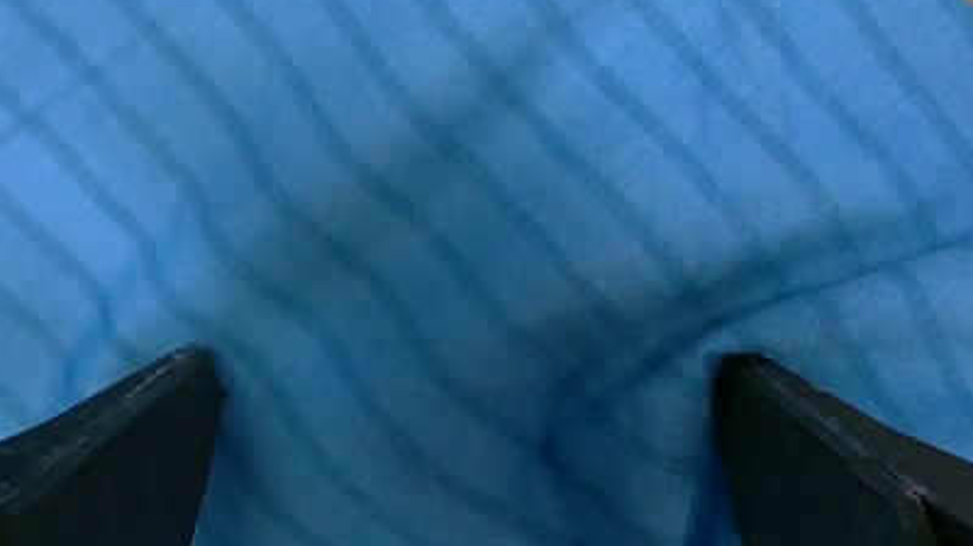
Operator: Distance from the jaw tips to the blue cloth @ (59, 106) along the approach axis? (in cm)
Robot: 2.2 cm
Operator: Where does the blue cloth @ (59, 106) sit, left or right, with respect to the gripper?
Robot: left
